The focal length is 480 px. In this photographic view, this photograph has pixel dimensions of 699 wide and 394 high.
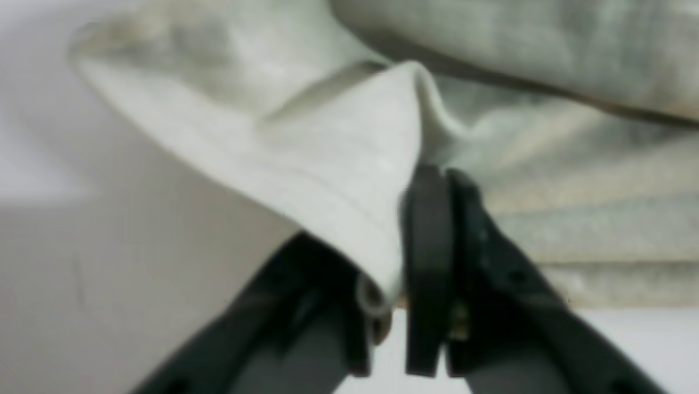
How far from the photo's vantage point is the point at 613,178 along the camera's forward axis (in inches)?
4.13

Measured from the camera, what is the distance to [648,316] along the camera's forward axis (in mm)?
107

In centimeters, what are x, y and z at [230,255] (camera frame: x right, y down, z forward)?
(-2.9, 1.5, 12.2)

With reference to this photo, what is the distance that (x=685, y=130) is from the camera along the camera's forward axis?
102 millimetres

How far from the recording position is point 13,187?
12.8 cm

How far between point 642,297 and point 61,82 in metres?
0.146

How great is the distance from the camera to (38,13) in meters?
0.123

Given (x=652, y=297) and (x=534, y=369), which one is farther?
(x=652, y=297)

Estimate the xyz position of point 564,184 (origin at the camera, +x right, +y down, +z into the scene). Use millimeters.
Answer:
(49, -3, 106)

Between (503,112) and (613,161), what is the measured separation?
0.028 m

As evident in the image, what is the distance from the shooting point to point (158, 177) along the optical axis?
0.122 metres

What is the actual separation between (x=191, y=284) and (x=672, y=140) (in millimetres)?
119

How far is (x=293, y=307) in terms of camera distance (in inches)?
3.07

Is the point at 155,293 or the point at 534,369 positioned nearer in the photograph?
the point at 534,369

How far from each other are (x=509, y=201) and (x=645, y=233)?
0.033 metres

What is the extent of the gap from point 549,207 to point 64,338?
0.126 meters

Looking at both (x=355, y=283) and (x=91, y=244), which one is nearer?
(x=355, y=283)

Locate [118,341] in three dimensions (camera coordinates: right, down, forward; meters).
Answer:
(-0.058, 0.037, 0.129)

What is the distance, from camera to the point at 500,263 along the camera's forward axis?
0.085 m

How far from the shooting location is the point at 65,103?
0.406ft

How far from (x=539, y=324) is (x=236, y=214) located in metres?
0.077
